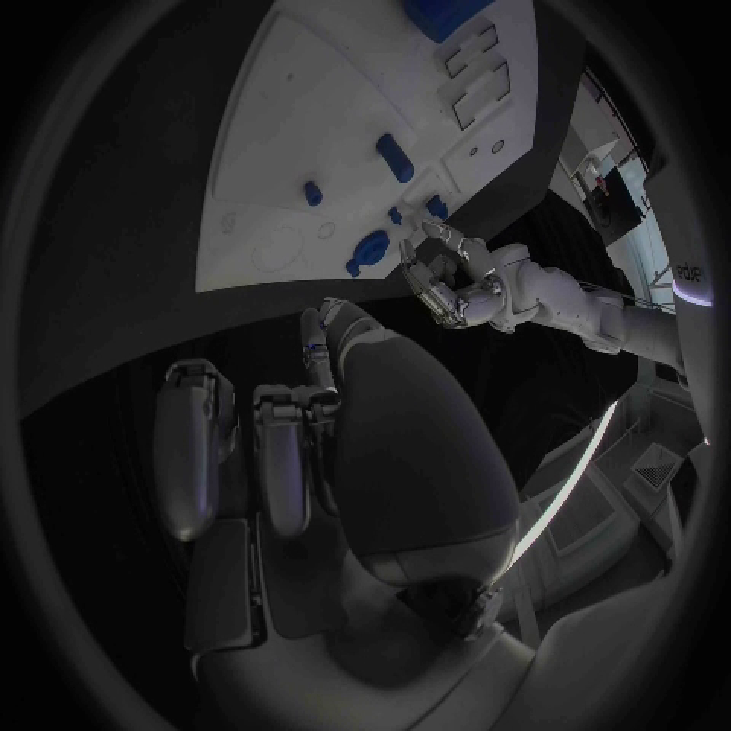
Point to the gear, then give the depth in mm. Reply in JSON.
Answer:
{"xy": [370, 252], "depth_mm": 298}

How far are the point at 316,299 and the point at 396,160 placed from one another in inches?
11.40

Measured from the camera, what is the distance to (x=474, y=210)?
1.189ft

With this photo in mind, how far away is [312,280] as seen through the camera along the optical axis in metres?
0.32

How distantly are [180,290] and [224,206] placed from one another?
104mm

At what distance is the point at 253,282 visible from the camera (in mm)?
236

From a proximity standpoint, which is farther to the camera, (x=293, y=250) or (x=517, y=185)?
(x=517, y=185)

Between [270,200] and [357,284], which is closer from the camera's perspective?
[270,200]

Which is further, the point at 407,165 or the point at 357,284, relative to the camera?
the point at 357,284

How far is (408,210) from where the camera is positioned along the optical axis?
27.2 cm

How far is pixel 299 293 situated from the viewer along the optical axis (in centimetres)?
33.5

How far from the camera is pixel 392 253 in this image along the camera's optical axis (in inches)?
14.88

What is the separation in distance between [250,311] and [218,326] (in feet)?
0.18

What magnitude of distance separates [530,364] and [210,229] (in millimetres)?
1212

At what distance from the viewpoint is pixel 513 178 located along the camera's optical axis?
0.938 ft

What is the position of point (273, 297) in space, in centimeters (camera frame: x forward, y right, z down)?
(30.1, -13.8, -8.6)

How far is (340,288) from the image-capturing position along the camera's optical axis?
41.0 cm

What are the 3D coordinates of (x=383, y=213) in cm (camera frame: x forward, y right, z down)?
(25.2, 3.1, -16.7)
